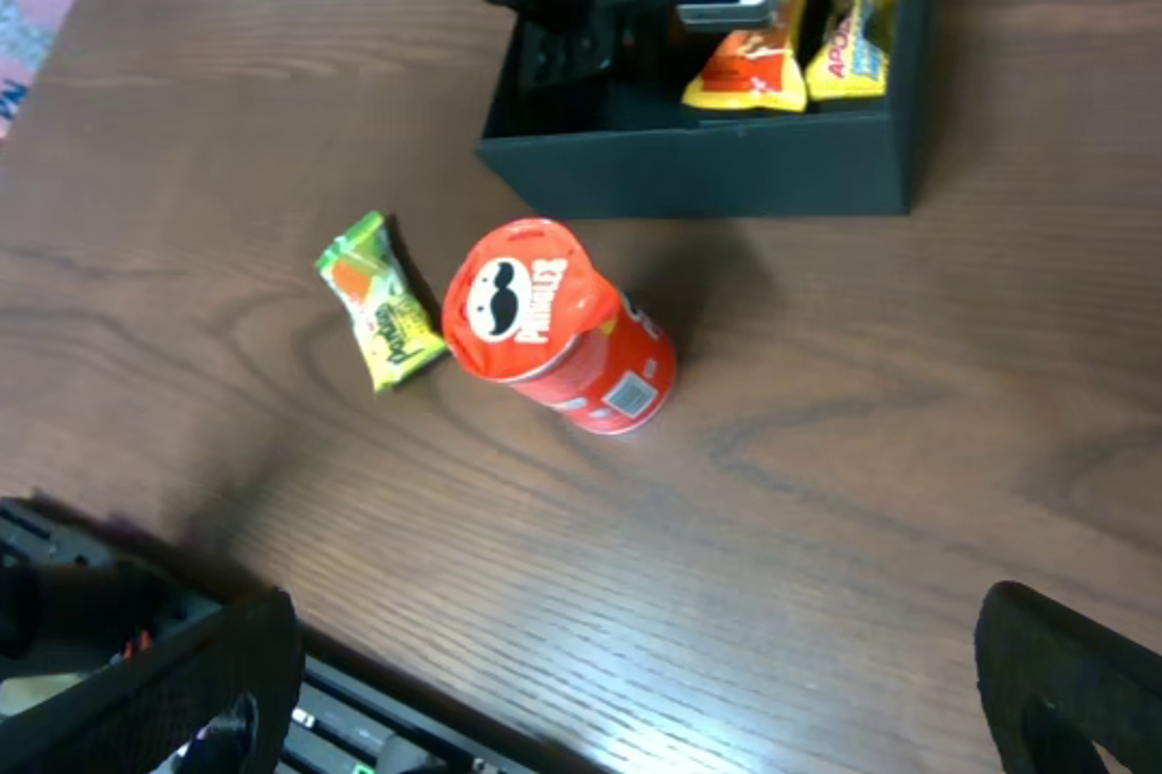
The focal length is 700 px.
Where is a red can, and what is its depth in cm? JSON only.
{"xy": [545, 332], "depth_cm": 27.5}
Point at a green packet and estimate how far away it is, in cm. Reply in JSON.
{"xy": [360, 267], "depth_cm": 44.1}
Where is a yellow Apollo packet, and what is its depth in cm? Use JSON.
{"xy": [846, 72], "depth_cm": 33.5}
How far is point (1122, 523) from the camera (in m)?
0.263
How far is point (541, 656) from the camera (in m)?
0.341
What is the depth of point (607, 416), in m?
0.332
